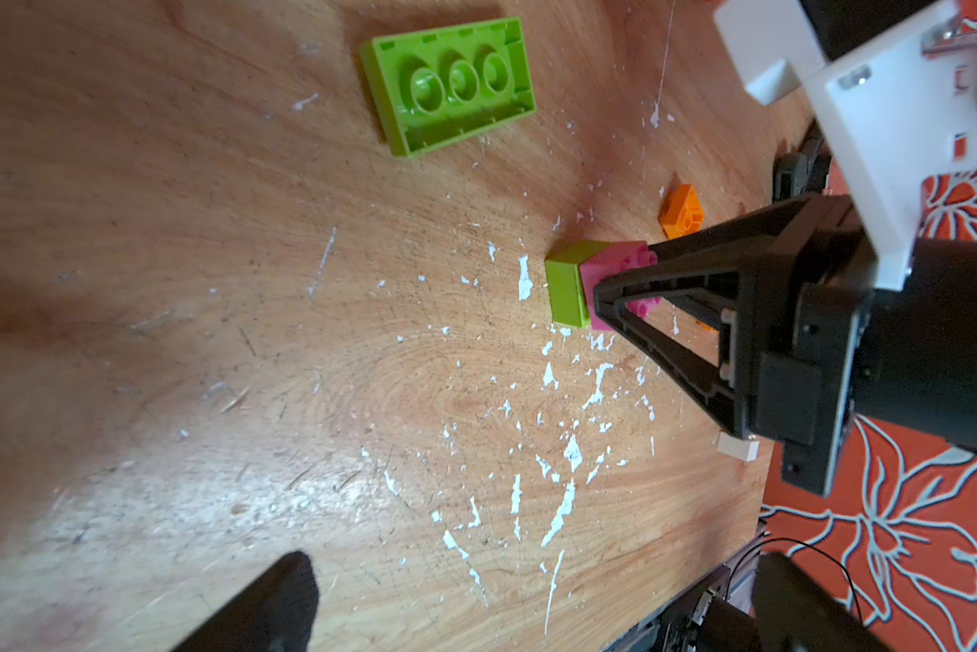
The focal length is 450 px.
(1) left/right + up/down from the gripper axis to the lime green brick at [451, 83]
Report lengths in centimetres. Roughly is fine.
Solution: 3 to the left, 9 up
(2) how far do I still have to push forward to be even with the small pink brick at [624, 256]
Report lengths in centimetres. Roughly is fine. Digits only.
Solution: 14
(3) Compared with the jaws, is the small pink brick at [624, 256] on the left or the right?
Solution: right
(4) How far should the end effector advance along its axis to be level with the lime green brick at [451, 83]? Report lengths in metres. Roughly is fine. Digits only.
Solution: 0.11
